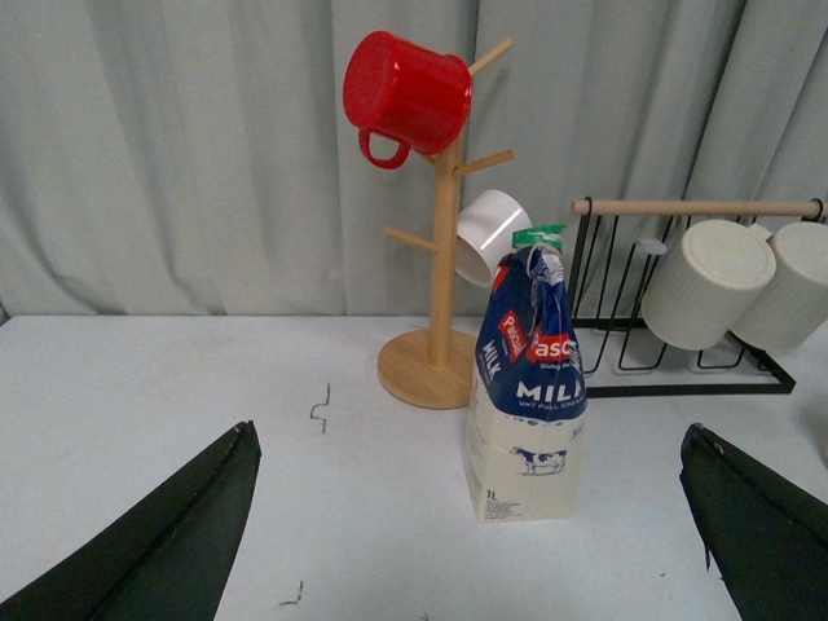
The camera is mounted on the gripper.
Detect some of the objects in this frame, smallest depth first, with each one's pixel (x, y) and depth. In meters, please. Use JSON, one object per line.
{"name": "milk carton", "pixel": [523, 445], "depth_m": 0.340}
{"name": "red mug", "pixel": [410, 95], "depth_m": 0.345}
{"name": "white cup", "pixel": [700, 289], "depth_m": 0.423}
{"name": "white cup", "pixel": [793, 305], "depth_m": 0.437}
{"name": "white cup", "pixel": [485, 228], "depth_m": 0.470}
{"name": "wooden mug tree", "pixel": [431, 368], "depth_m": 0.524}
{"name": "black dish rack", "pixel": [621, 357], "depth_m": 0.541}

